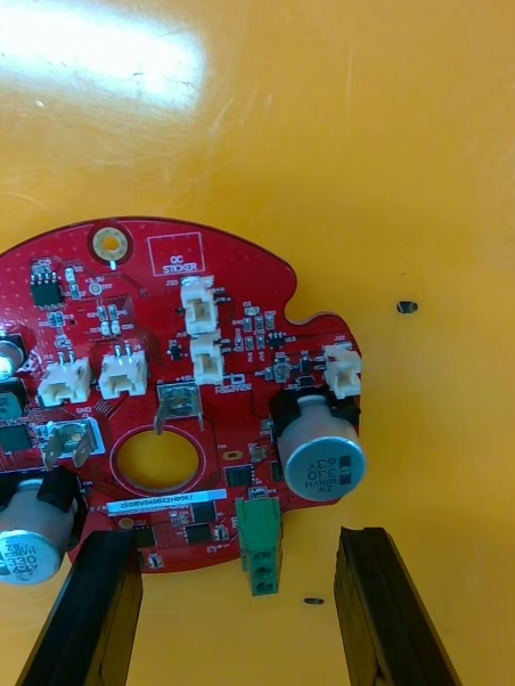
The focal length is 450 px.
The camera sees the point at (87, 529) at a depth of 10.6 cm.
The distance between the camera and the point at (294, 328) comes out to 8.8 cm.
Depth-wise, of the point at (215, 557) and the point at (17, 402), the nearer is the point at (17, 402).
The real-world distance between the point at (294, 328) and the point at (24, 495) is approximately 6.5 cm.
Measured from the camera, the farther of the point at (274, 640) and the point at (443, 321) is the point at (274, 640).
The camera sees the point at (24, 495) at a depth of 9.1 cm.
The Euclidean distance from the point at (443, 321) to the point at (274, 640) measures 10.2 cm.
